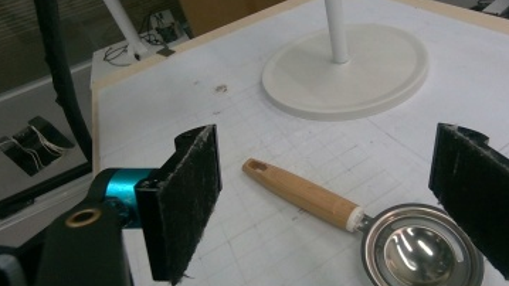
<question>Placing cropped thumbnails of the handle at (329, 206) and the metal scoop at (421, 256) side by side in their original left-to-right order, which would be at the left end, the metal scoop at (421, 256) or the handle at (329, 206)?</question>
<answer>The handle.</answer>
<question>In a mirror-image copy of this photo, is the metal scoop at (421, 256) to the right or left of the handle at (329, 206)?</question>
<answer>Left.</answer>
